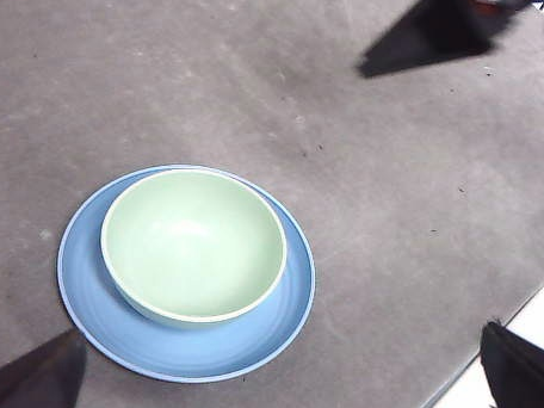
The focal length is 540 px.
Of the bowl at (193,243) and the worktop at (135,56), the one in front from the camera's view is the bowl.
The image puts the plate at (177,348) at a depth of 0.400 meters.
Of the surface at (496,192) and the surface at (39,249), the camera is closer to the surface at (39,249).
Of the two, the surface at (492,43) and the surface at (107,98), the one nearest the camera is the surface at (492,43).
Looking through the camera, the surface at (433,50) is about 0.376 meters away.
